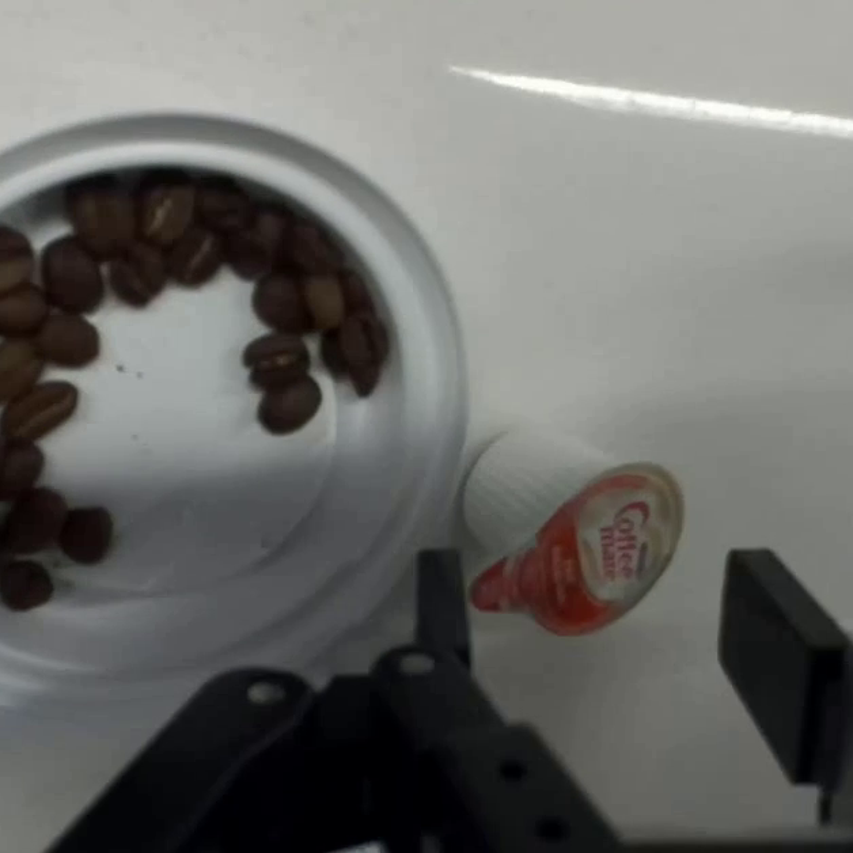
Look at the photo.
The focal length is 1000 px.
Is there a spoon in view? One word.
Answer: No
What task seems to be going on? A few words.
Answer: Picking up a small creamer cup
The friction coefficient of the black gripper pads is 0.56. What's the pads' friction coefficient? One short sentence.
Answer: The friction coefficient of the pads is 0.56.
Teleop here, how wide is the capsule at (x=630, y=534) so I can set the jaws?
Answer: 1.5 inches
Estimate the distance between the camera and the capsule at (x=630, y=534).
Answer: 7.0 inches
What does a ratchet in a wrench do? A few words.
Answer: Allows turning in one direction only
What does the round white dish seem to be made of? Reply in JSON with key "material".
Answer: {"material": "plastic"}
